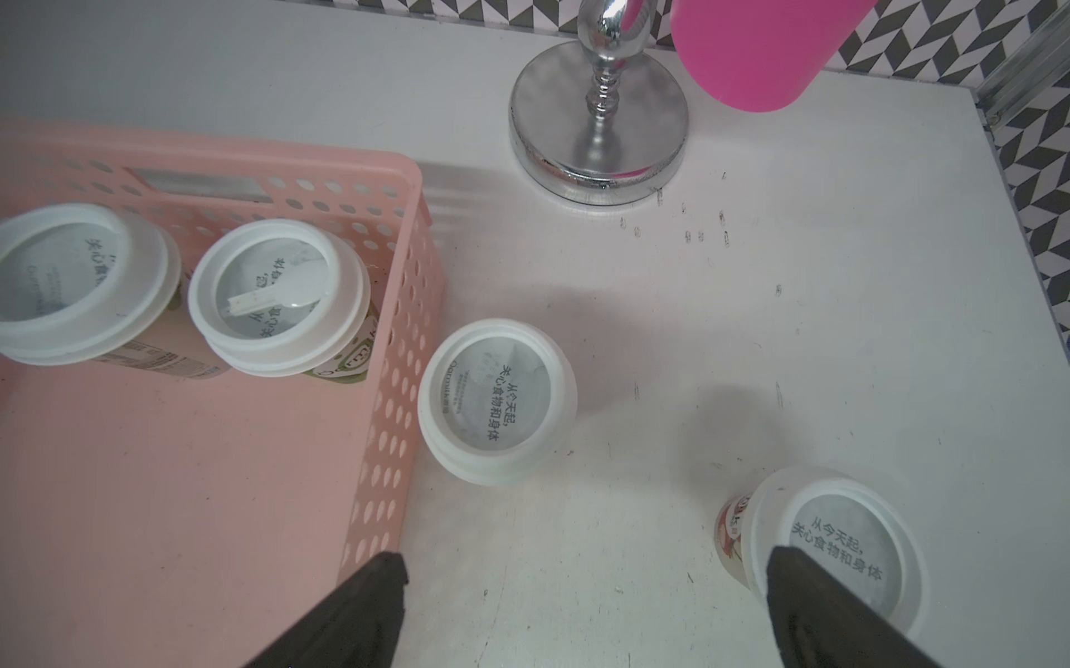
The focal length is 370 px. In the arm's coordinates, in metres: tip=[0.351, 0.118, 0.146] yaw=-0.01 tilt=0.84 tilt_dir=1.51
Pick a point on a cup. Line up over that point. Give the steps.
Cup: at (496, 402)
Going straight down, the gripper lands at: (553, 532)
Gap right in the image ≈ -0.030 m
Gap up in the image ≈ 0.053 m
Image right, in the arm's axes = (cos(yaw), sin(yaw)) = (cos(-0.01), sin(-0.01)) = (1.000, -0.010)
Image up, in the arm's axes = (-sin(yaw), cos(yaw)) = (0.010, 1.000)
Move = gap right * image right + gap up * image up = -0.030 * (1.000, -0.010) + 0.053 * (0.010, 1.000) = (-0.029, 0.053) m
New position = tip + move = (0.351, 0.118) + (-0.029, 0.053) = (0.322, 0.171) m
Distance to move = sqrt((-0.029)^2 + 0.053^2) = 0.060 m
Already lined up (within 0.02 m)? 0.060 >= 0.02, so no
